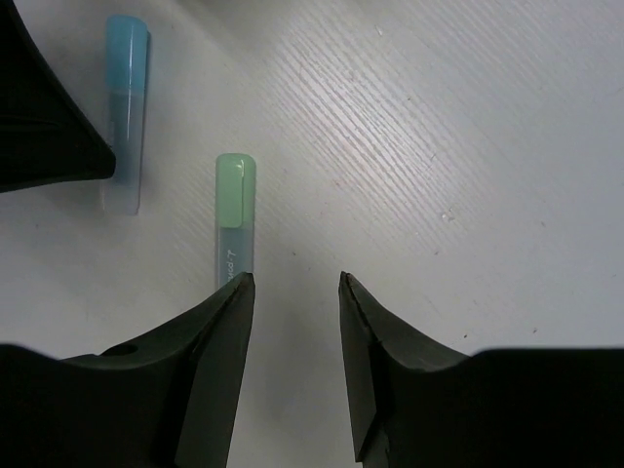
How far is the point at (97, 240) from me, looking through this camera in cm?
25.4 cm
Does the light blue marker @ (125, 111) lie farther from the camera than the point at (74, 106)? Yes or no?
yes
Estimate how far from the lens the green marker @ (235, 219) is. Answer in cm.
23.2 cm
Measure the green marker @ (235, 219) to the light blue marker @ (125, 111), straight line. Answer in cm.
9.5 cm
